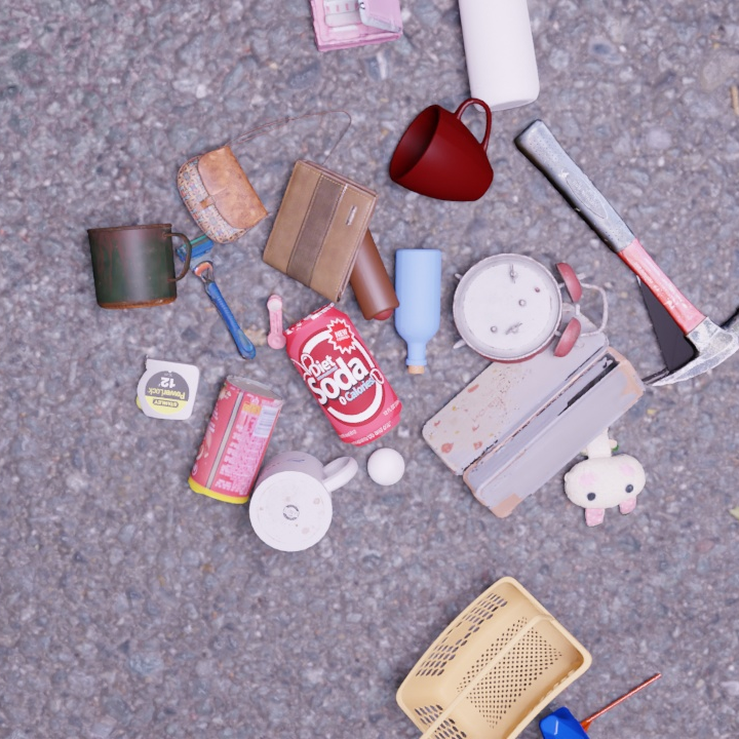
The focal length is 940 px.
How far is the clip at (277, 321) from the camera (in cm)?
100.9
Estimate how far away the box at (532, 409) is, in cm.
101.8
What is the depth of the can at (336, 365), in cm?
98.8
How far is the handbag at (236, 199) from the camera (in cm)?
97.8
